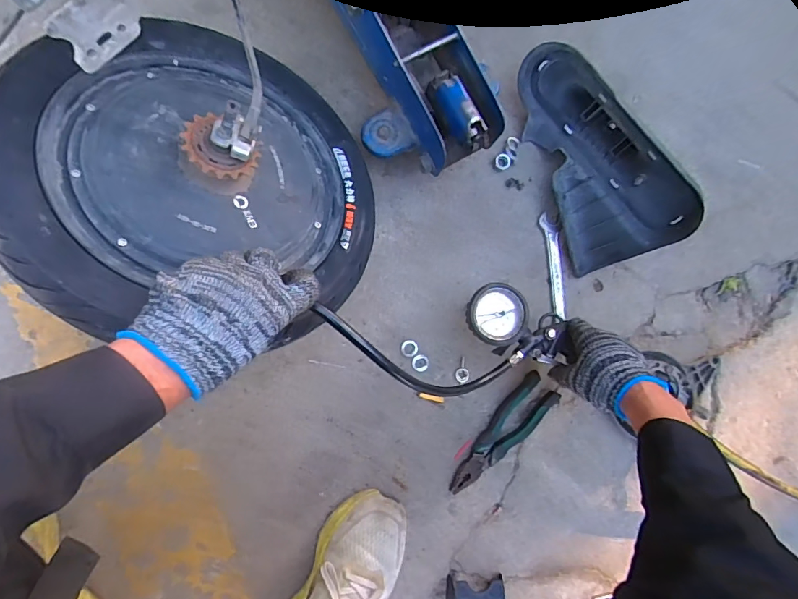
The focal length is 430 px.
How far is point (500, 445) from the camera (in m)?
0.59
